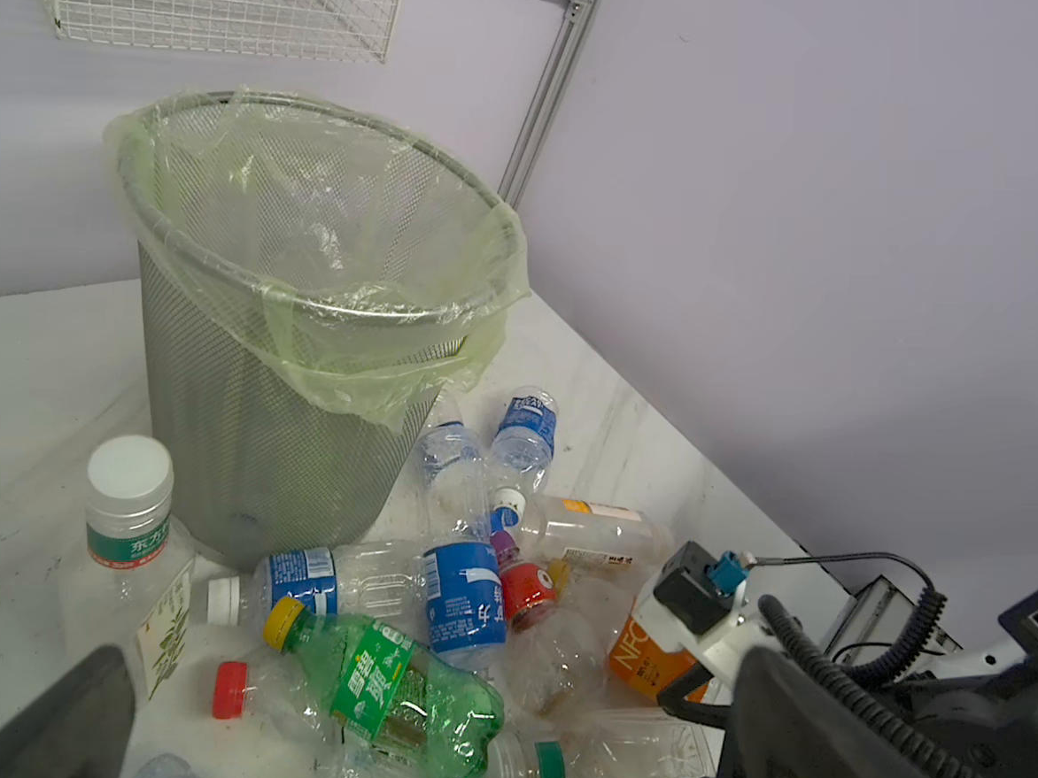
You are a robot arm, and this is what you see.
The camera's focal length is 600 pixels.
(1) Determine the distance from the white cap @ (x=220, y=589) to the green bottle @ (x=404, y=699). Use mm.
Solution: 153 millimetres
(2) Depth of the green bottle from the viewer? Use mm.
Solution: 369 millimetres
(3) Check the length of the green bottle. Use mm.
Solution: 161 millimetres
